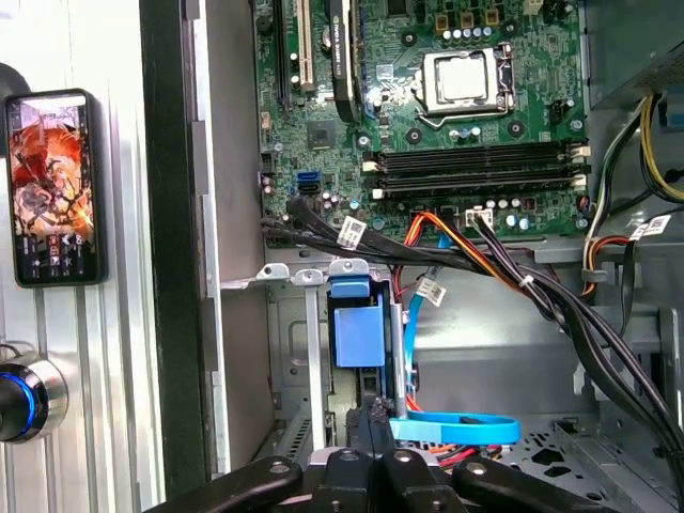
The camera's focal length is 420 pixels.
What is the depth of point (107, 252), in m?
0.367
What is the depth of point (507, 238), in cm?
31.5
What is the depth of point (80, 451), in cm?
37.2
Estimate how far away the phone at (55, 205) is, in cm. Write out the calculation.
Actual size ≈ 16.7 cm
Edges: (47, 92), (62, 286)
Apparent size = sqrt((62 - 47)^2 + (286 - 92)^2) = 195 px
Depth = focal length * actual size / apparent size = 420 * 16.7 / 195 = 36.0 cm
